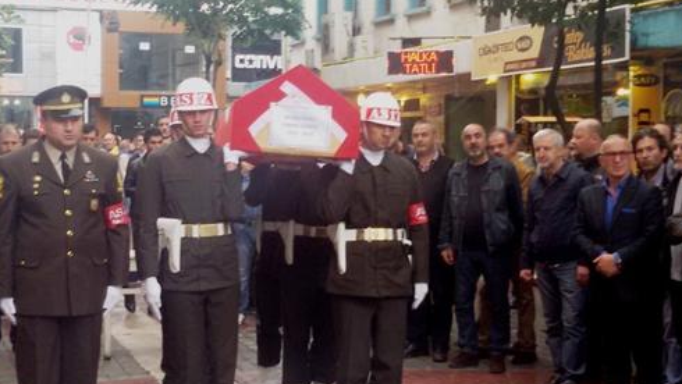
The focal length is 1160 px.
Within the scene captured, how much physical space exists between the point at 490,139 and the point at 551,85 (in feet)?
8.74

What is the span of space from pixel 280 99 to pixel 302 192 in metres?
0.80

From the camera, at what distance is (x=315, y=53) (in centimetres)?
3260

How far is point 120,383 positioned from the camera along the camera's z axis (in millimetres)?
9076

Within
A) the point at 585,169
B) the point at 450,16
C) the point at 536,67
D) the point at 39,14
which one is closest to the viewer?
the point at 585,169

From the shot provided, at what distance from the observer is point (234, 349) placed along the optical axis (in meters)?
6.84

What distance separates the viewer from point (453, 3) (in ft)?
77.7

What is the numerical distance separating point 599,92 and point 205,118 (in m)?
6.35

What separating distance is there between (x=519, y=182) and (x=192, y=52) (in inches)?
1539

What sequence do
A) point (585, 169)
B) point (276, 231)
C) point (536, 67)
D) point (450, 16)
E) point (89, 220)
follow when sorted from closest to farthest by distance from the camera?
1. point (89, 220)
2. point (276, 231)
3. point (585, 169)
4. point (536, 67)
5. point (450, 16)

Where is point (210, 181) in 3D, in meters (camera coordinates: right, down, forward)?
(-0.77, -0.06, 6.83)

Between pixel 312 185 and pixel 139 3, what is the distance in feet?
63.8

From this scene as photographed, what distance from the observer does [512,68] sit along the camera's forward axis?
65.1ft

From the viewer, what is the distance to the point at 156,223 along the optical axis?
6.71 m

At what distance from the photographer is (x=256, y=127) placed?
22.1 feet

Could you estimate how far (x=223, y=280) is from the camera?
267 inches

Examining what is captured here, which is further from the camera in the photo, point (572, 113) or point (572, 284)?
point (572, 113)

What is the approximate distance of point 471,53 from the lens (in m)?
21.8

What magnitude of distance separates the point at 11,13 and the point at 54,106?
1446 centimetres

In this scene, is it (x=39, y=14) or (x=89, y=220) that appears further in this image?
(x=39, y=14)

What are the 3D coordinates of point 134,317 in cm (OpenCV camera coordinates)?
(-220, 134, 1226)

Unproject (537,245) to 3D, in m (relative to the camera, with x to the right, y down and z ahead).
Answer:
(1.53, 0.42, 9.10)

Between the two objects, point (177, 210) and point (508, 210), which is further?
point (508, 210)
